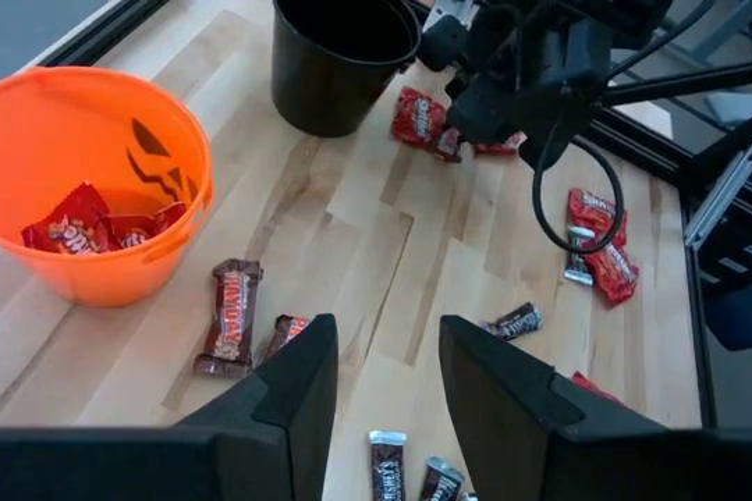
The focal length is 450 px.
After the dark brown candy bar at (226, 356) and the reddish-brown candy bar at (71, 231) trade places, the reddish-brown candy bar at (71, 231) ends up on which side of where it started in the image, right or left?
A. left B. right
B.
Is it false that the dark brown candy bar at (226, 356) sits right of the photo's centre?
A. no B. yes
B.
